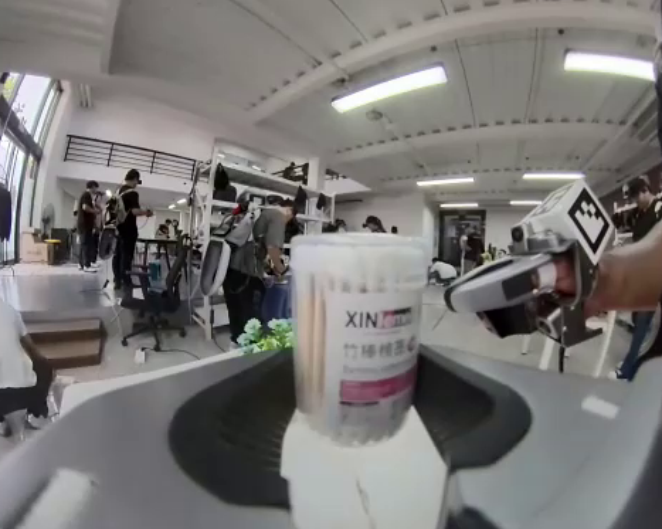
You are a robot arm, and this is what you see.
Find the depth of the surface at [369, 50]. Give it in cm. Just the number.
130
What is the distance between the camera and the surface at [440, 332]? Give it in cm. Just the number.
250
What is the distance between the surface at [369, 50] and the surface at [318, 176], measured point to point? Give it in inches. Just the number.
101
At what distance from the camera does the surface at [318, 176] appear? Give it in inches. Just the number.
149
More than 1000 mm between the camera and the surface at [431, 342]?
yes
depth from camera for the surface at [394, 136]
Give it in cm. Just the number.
308
